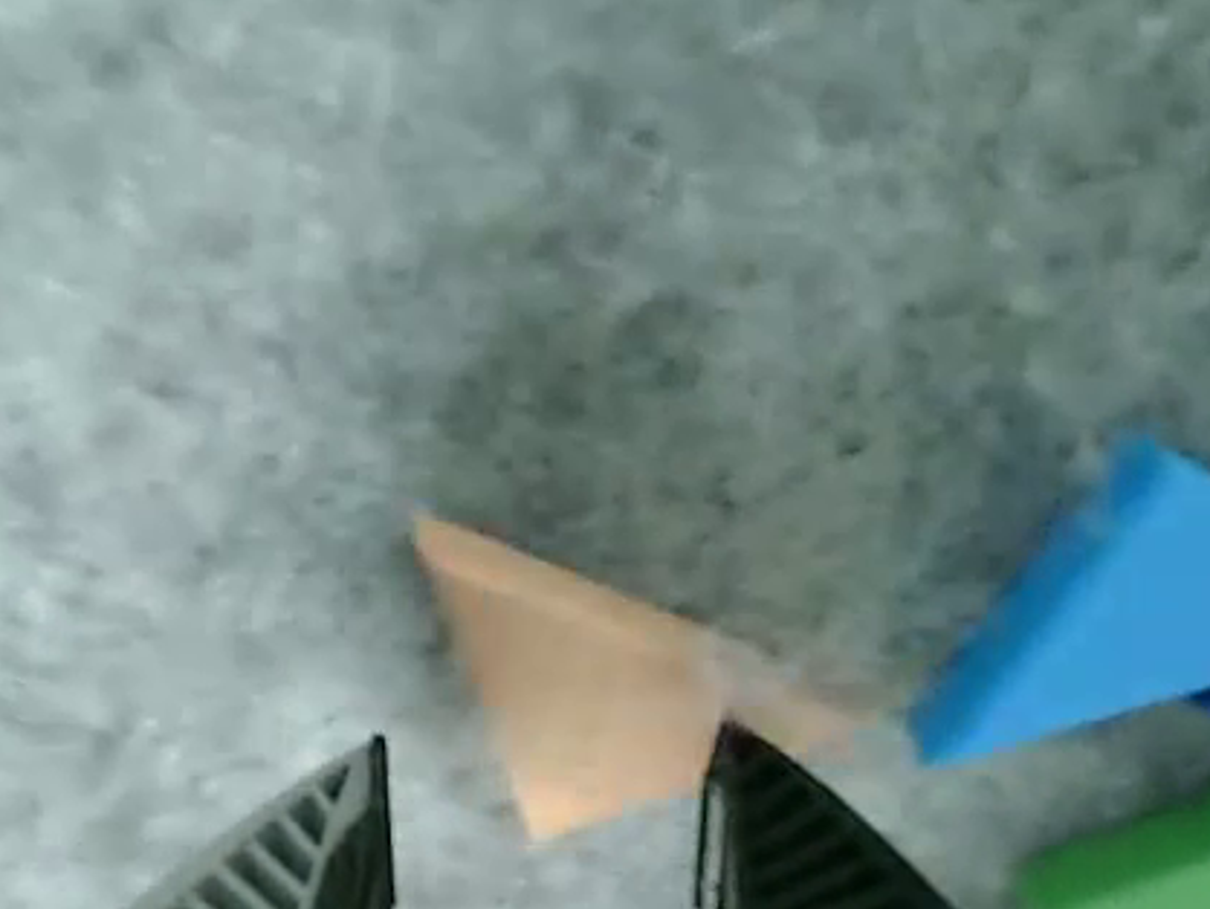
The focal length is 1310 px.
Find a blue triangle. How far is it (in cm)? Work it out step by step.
Location: (1176, 586)
Edges: (1114, 460), (1186, 695)
Size in pixels = sqrt((1186 - 1114)^2 + (695 - 460)^2) = 246 px
Physical size: about 2.2 cm
Distance from the camera = focal length * physical size / size in pixels = 1310 * 2.2 / 246 = 11.7 cm
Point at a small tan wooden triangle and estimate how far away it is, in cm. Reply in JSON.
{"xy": [609, 693], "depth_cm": 11.9}
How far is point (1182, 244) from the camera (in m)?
0.107
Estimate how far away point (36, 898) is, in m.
0.133
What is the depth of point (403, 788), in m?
0.129
